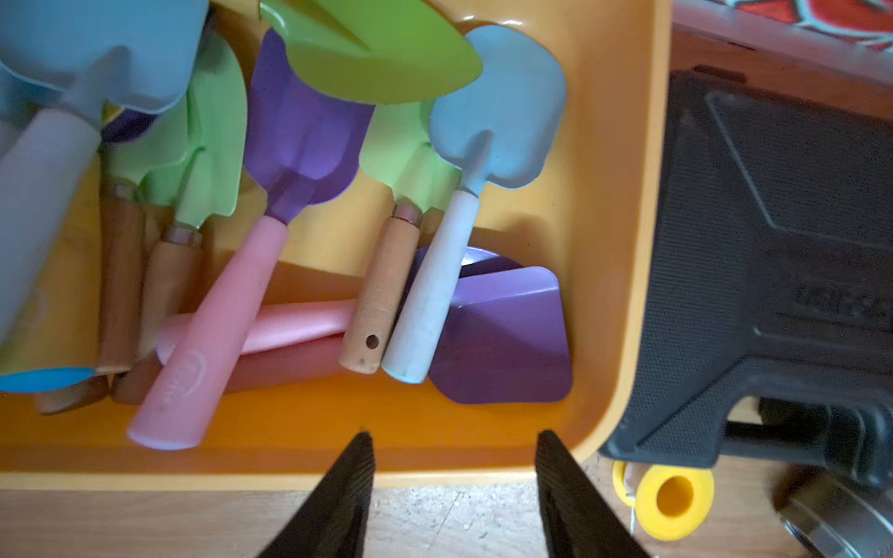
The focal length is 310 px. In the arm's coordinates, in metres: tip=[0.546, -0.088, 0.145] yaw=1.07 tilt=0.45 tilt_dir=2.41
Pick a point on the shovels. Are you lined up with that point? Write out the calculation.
Shovels: pixel (299, 135)
Where the gripper would land: (436, 365)
Offset right in the image ~ -0.075 m
Offset up in the image ~ 0.118 m
Image right, in the arm's axes = (cos(yaw), sin(yaw)) = (cos(1.07), sin(1.07)) = (0.480, 0.877)
Image up, in the arm's axes = (-sin(yaw), cos(yaw)) = (-0.877, 0.480)
Move = offset right * image right + offset up * image up = -0.075 * (0.480, 0.877) + 0.118 * (-0.877, 0.480) = (-0.139, -0.009) m
Target = tip + move = (0.546, -0.088) + (-0.139, -0.009) = (0.407, -0.097) m
Length of the move = sqrt((-0.139)**2 + (-0.009)**2) = 0.139 m
Lined up (within 0.02 m)? 0.139 >= 0.02, so no
